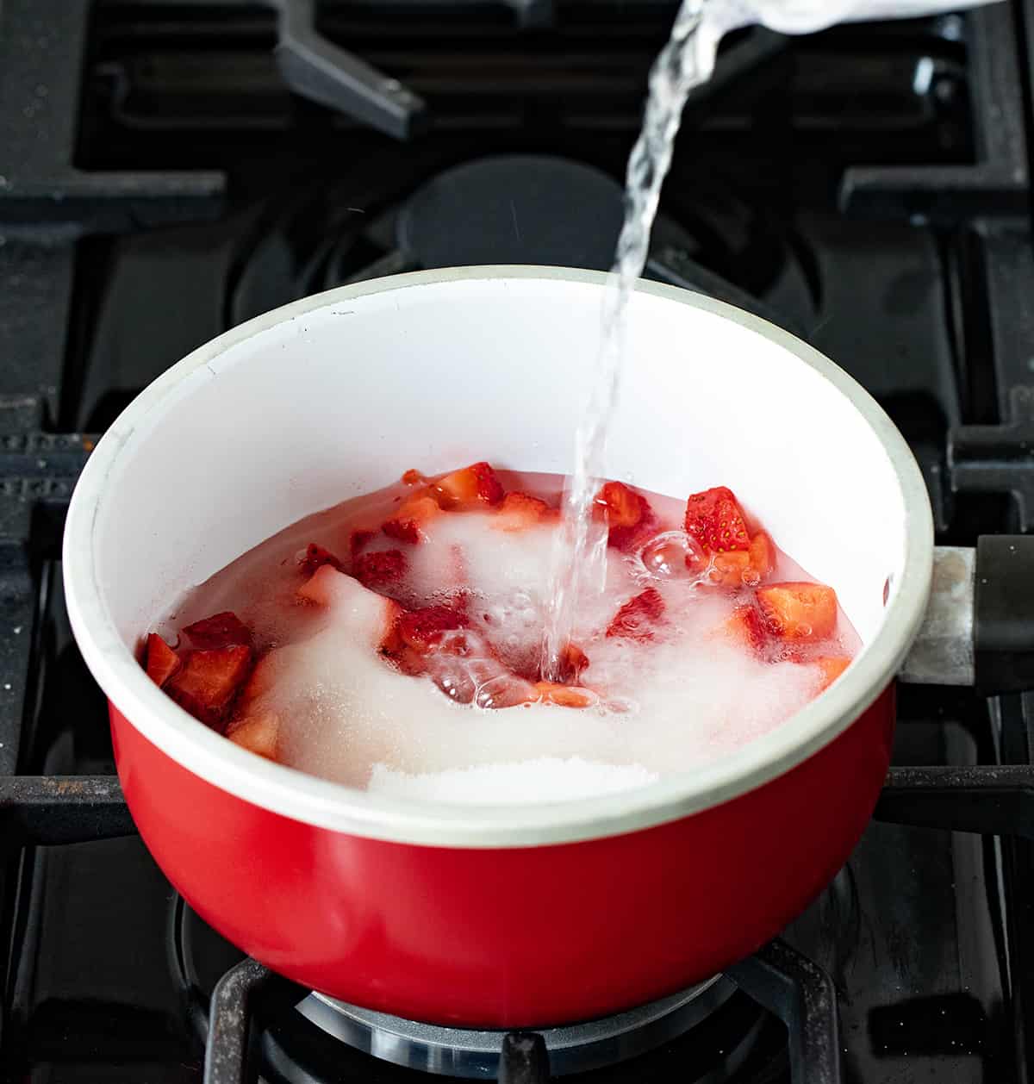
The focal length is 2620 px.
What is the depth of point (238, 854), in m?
0.534
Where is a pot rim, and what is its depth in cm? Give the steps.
Position in the image: (479, 818)
Edge pixels: (76, 635), (908, 635)
Span in the image = 908 - 76 = 832 px
Real span ≈ 16.6 cm
Distance = focal length * real span / span in the image = 2620 * 16.6 / 832 = 52.3 cm
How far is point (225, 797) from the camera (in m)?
0.522
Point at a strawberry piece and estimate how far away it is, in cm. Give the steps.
Position in the image: (210, 681)
Edge pixels: (181, 707), (249, 647)
Span in the image = sqrt((249 - 181)^2 + (707 - 647)^2) = 91 px
Real span ≈ 2.1 cm
Distance = focal length * real span / span in the image = 2620 * 2.1 / 91 = 60.5 cm
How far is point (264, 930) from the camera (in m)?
0.547
